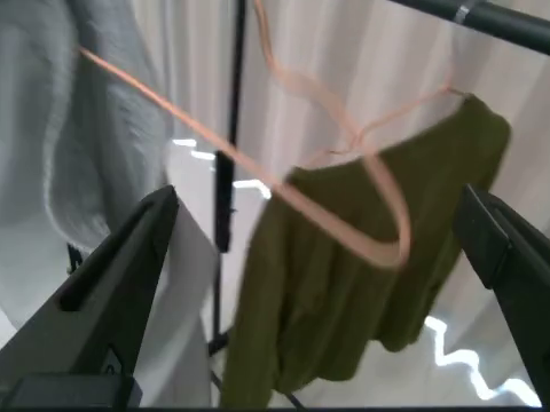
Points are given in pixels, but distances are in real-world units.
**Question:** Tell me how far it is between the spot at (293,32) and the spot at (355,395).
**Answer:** ~1272 millimeters.

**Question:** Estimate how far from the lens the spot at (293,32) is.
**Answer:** ~1344 millimeters.

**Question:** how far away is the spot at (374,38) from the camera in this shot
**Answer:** ~1138 millimeters.

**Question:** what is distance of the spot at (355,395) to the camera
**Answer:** ~1186 millimeters.

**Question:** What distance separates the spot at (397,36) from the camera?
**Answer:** ~1080 millimeters.

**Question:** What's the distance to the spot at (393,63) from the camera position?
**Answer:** ~1125 millimeters.

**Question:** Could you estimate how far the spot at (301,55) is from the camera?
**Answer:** ~1353 millimeters.

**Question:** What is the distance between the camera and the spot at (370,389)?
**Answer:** ~1192 millimeters.

